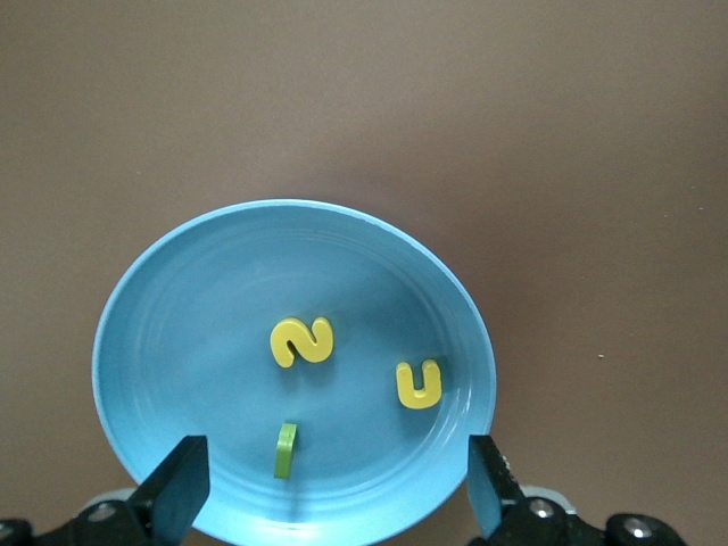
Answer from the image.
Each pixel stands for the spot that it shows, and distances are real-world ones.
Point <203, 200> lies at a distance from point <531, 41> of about seven inches.
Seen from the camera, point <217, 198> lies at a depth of eight inches.
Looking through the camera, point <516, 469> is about ten inches away.
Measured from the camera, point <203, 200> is eight inches away.
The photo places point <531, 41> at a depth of eight inches.
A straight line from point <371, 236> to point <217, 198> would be three inches long.
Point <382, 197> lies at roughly eight inches from the camera.
